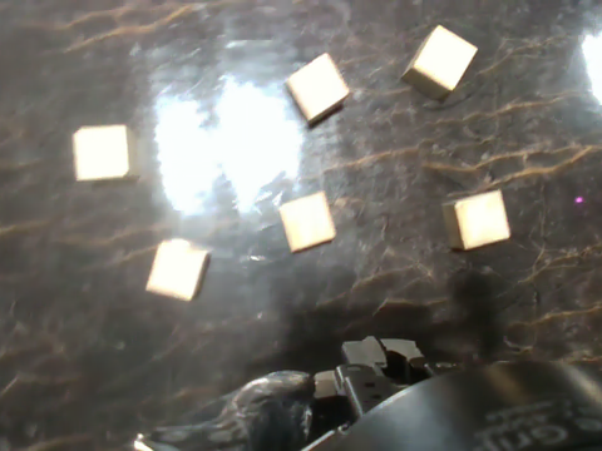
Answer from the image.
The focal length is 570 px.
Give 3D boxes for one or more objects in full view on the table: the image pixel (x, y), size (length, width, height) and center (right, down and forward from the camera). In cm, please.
1. wooden cube: [438, 67], [3.8, 3.2, 3.0], [8.9, -10.5, 38.5] cm
2. wooden cube: [472, 222], [3.5, 3.3, 3.0], [11.4, -0.3, 38.6] cm

